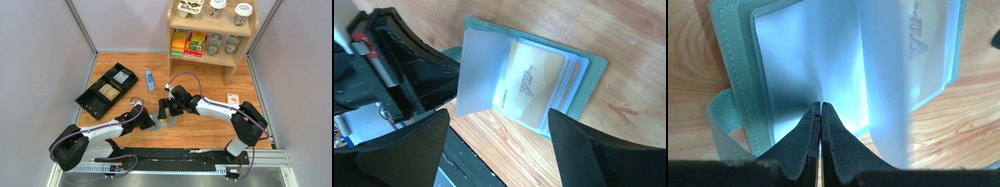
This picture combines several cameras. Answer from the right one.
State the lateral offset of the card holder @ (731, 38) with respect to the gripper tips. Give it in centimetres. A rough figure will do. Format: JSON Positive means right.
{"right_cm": -3}
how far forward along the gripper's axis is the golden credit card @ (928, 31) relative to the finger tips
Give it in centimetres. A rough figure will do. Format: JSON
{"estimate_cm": 4}
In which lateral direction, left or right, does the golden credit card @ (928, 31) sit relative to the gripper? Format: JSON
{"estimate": "right"}
